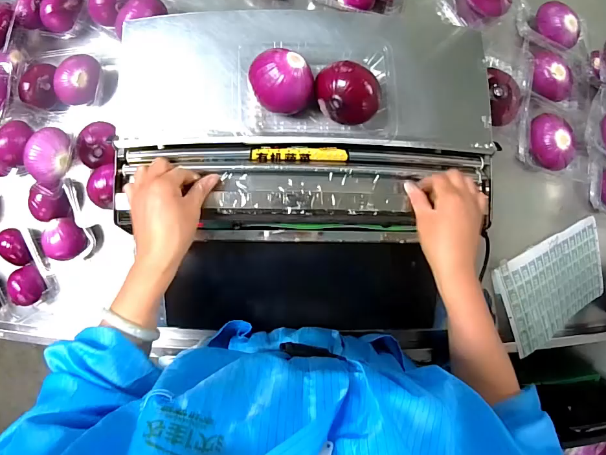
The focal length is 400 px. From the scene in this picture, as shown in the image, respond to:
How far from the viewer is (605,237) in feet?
3.041

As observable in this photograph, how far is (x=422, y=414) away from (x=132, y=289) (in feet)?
0.998

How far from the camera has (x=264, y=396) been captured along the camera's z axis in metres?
0.264

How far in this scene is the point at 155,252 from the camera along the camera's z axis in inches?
15.38

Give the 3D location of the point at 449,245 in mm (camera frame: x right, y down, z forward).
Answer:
(163, 18, 420)

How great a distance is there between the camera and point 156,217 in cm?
39.6

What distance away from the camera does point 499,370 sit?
37.9 cm

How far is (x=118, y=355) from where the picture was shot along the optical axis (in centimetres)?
34.5

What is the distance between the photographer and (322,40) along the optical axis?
0.453 meters

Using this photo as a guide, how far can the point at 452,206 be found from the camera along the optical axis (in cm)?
42.2

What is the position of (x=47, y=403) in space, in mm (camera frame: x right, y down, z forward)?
(-236, 164, 291)

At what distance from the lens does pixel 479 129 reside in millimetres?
481

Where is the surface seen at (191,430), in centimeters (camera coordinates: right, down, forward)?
(-6.9, 13.0, 22.5)
